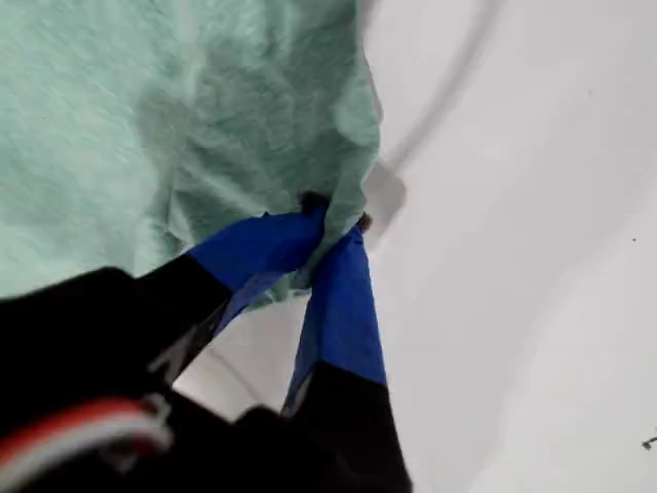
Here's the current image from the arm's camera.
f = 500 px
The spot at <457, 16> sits fifteen centimetres from the camera.
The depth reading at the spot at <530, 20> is fifteen centimetres.
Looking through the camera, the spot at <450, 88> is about sixteen centimetres away.
